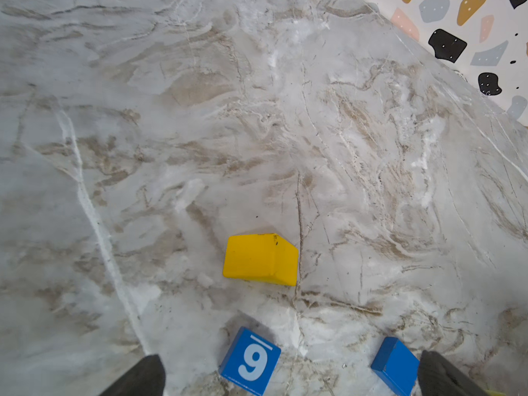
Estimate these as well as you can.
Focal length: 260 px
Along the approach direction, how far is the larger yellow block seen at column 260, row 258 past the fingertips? 0.09 m
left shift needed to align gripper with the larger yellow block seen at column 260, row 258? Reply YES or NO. YES
